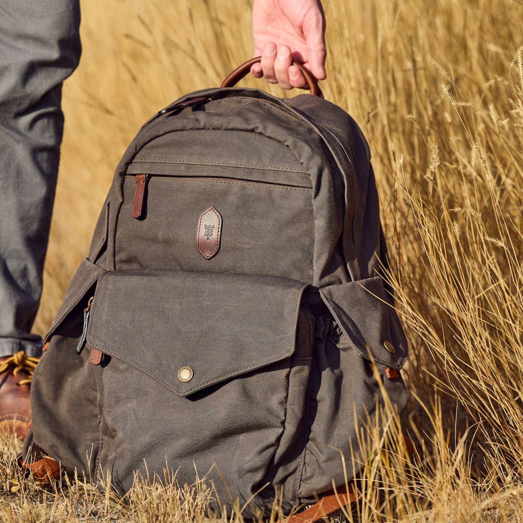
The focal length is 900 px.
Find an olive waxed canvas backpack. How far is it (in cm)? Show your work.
Pixel: (228, 304)
Endpoints: (162, 477), (309, 78)
Apparent span = √((309 - 162)² + (477 - 78)²) = 425 px
True span ≈ 43.8 cm
Distance from the camera = focal length · true span / apparent span = 900 · 43.8 / 425 = 92.8 cm
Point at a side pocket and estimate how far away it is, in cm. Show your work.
Pixel: (68, 384)
Endpoints: (65, 467), (82, 260)
Apparent span = √((82 - 65)² + (467 - 260)²) = 208 px
True span ≈ 22.5 cm
Distance from the camera = focal length · true span / apparent span = 900 · 22.5 / 208 = 97.4 cm
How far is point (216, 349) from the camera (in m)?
0.89
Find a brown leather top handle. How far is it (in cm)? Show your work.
Pixel: (254, 60)
Endpoints: (231, 73), (317, 82)
Apparent span = √((317 - 231)² + (82 - 73)²) = 86 px
True span ≈ 10.4 cm
Distance from the camera = focal length · true span / apparent span = 900 · 10.4 / 86 = 108.8 cm
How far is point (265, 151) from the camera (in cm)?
93.5
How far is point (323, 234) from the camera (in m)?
0.91
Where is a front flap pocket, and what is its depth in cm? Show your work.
Pixel: (193, 323)
Endpoints: (90, 323), (295, 324)
Apparent span = √((295 - 90)² + (324 - 323)²) = 205 px
True span ≈ 20.7 cm
Distance from the camera = focal length · true span / apparent span = 900 · 20.7 / 205 = 90.9 cm
